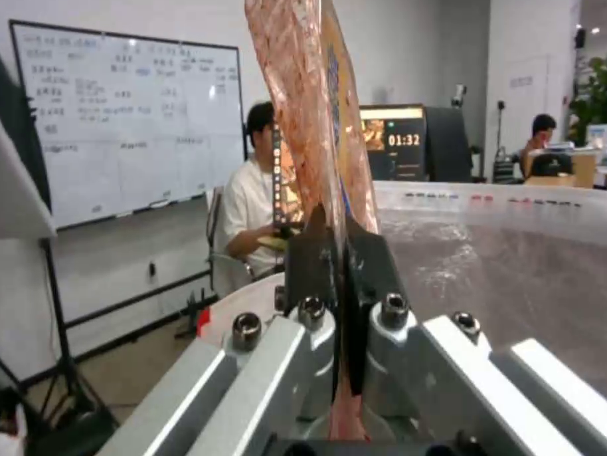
I'd like the distance from the camera to the point at 514,24. Answer in m. Tell me briefly. -> That's 4.40 meters.
Estimate depth: the point at 105,271. Answer in m. Tell me briefly. -> It's roughly 2.49 meters from the lens.
What depth does the camera see the point at 161,308 at in m? Tell me briefly. -> 2.76 meters from the camera.
Looking at this photo, what's the depth of the point at 143,171 in m? Tell me briefly. -> Around 2.53 meters.
Work out how far the point at 339,89 is from the camera's viewpoint. Answer in m. Tell me briefly. -> Estimated at 0.15 meters.
How far is the point at 339,89 away from the point at 143,171 in m? Tell me briefly. -> Straight line: 2.71 meters.
